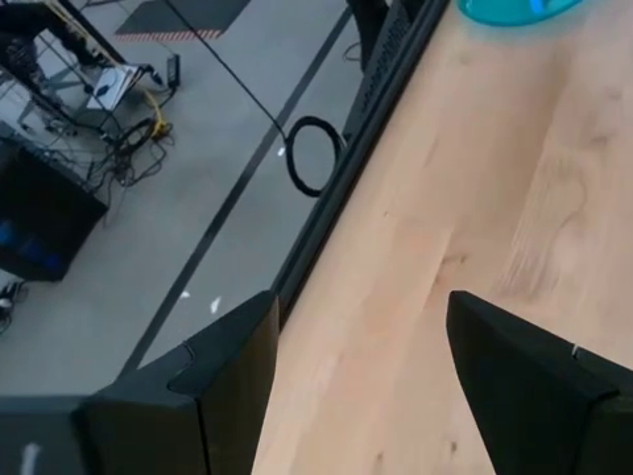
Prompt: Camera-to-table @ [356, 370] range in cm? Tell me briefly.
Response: About 33.3 centimeters from the camera.

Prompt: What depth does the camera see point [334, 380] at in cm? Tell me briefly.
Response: Looks like 33.6 centimeters.

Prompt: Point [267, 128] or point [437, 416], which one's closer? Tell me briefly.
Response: Point [437, 416] sits closer.

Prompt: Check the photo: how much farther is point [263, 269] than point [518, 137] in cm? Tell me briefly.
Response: 123.1 centimeters, approximately.

